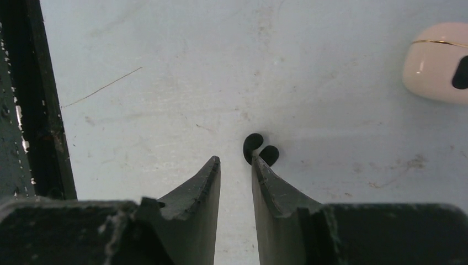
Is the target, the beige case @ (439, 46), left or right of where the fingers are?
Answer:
right
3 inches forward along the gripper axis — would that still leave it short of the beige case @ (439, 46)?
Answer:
nope
